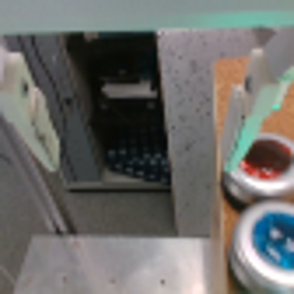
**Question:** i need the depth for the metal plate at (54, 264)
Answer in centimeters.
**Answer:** From the lens, the metal plate at (54, 264) is about 79.7 cm away.

